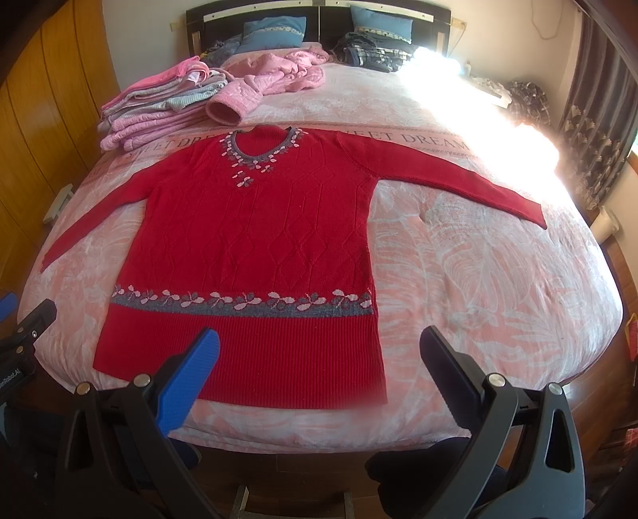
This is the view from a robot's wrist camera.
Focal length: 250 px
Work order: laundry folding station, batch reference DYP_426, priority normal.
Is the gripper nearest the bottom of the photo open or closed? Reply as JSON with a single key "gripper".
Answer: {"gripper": "open"}
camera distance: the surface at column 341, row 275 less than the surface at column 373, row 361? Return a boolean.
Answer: false
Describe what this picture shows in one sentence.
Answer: A red knitted sweater with a patterned neckline and band is spread out on a bed with pale pink bedding, with folded laundry and blue pillows behind it and dark gripper parts in the foreground.
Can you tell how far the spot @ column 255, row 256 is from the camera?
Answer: 12.8 inches
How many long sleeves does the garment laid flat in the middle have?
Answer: Two sleeves
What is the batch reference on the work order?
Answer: DYP_426
